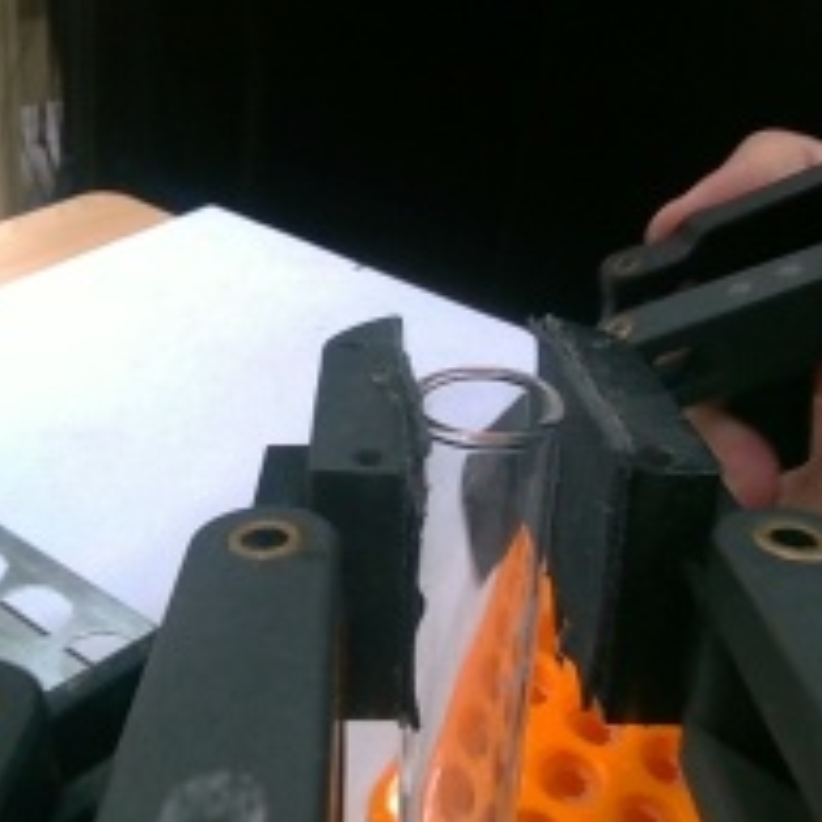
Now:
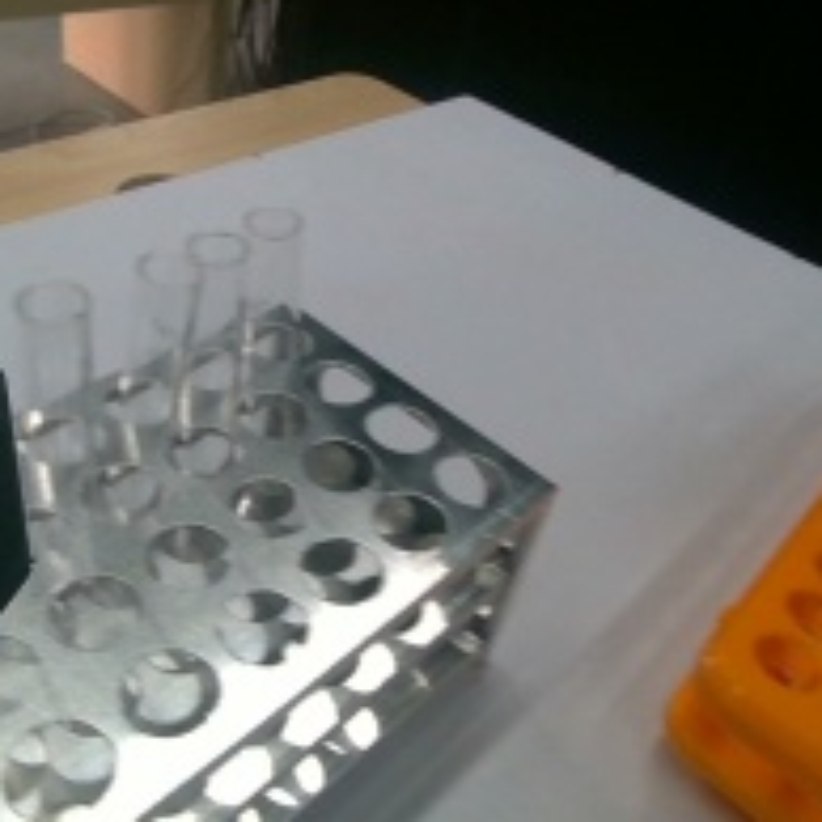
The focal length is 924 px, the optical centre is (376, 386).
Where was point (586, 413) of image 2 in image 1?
hidden
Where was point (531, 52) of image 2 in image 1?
[314, 142]
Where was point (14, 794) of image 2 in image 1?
out of view
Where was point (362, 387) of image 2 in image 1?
[1, 567]
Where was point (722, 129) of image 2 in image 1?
[498, 200]
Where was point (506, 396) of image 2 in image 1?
hidden
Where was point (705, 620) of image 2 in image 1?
hidden
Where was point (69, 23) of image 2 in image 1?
out of view
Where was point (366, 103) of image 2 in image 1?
[113, 221]
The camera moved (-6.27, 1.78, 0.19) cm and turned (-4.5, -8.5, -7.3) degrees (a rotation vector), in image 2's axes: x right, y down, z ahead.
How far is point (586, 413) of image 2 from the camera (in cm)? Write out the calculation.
Same point in image 1: hidden, so can't triangulate
Estimated depth ≈ 38.5 cm
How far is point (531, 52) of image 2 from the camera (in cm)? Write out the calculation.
Same point in image 1: (314, 142)
Lens distortion: small
Without the rotation = (314, 142) rotated by (4.5, 8.5, 7.3) degrees = (488, 64)
Shift in x = 488 − 531 = -43 px
Pixels from centre = 488 − 376 = 112 px
Depth = (focal length × move right − pixels from centre × move ahead) ÷ shift = (924 × (-6.27) − 112 × 0.19) ÷ (-43) = (-5793.48 − 21.28) ÷ (-43) = -5814.76 ÷ (-43) = 135.2 cm
